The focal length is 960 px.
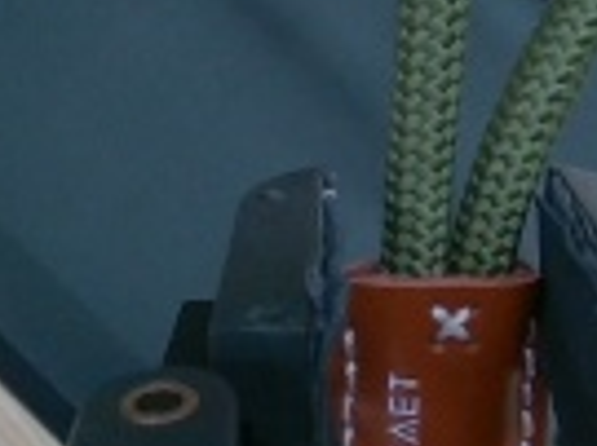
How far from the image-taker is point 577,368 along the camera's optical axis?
0.290 ft

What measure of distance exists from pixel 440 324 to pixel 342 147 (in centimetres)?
13.6

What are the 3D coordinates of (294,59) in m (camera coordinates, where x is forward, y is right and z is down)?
(0.233, -0.001, -0.040)

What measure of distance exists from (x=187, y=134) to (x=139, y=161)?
0.013 metres

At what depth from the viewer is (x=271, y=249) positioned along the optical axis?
91 mm

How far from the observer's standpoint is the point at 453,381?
96mm

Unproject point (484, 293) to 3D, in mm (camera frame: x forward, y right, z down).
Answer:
(95, 19, 7)

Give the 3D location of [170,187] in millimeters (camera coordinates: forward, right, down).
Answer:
(229, -30, -9)

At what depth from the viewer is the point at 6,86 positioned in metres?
0.237

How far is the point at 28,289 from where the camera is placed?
22.6 centimetres

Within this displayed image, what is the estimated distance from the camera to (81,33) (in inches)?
9.40

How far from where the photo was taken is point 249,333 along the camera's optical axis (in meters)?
0.078

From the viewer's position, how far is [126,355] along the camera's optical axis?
0.726 feet

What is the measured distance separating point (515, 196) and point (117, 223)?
0.145m

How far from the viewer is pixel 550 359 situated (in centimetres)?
9.7

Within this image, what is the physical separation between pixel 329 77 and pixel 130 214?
5.7cm

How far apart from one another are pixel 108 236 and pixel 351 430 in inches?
5.52
